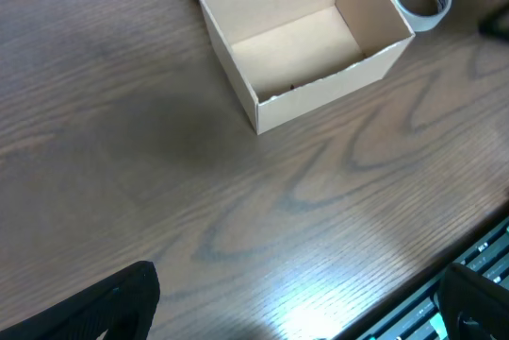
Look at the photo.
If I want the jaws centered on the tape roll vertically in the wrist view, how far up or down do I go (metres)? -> 0.070 m up
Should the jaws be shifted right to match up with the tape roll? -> Yes
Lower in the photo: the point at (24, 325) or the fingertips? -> The point at (24, 325)
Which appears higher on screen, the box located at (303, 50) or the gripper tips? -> The box located at (303, 50)
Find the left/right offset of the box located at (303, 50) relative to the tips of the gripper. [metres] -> 0.009 m to the right
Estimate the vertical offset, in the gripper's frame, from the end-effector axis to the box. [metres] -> 0.036 m up
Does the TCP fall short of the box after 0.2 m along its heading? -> Yes
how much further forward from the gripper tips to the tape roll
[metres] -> 0.407 m
